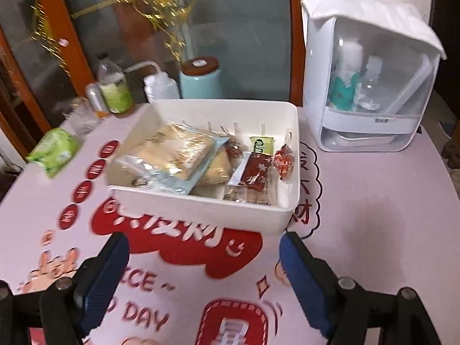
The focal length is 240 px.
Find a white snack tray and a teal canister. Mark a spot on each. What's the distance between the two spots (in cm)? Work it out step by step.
White snack tray: pixel (202, 113), depth ~ 51.5 cm
Teal canister: pixel (200, 76), depth ~ 49.7 cm
Gap across the image ~ 8.1 cm
Depth gap = 51.5 - 49.7 = 1.8 cm
Distance = sqrt(gap across the image**2 + depth gap**2) = sqrt(8.1**2 + 1.8**2) = 8.3 cm
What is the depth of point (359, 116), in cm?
35.7
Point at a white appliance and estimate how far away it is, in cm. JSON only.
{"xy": [374, 57], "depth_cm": 30.3}
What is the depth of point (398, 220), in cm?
32.0
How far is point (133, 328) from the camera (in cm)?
28.4
